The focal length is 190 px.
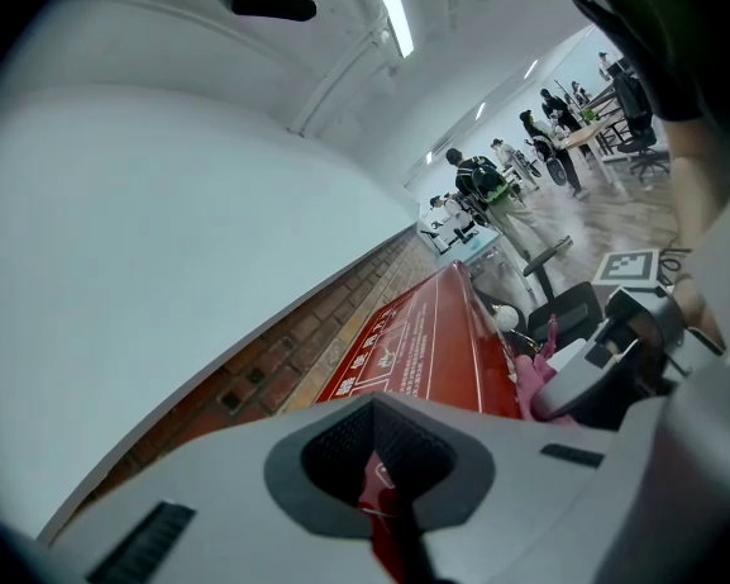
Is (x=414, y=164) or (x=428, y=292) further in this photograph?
(x=414, y=164)

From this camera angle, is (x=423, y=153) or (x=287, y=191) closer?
(x=287, y=191)

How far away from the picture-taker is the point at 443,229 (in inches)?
123.10

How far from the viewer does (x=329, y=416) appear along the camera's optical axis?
78 mm

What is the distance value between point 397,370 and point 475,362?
2.45 inches

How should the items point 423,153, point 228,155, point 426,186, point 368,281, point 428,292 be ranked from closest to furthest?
1. point 428,292
2. point 228,155
3. point 368,281
4. point 423,153
5. point 426,186

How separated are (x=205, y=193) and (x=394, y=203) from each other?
2126mm

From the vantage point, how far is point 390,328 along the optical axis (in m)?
0.23

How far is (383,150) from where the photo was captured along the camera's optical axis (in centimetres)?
267.2

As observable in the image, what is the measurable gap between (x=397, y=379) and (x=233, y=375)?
37.7 cm

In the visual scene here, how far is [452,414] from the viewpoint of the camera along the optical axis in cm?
7.1

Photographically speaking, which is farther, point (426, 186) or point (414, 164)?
point (426, 186)

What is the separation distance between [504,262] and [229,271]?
3089 millimetres

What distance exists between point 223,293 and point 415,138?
3518 mm

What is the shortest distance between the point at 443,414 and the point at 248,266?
41.7 centimetres

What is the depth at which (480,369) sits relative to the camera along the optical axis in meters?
0.11

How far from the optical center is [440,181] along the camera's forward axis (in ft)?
11.84

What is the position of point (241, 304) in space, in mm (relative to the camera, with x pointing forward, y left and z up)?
(308, 221, -21)

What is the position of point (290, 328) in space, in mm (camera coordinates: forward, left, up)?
(508, 208, -101)

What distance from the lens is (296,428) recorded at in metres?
0.07

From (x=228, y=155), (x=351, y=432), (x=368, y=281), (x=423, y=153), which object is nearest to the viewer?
(x=351, y=432)

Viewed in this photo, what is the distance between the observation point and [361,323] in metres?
0.73

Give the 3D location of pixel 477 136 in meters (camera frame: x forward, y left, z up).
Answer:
(3.091, -2.380, 3.372)
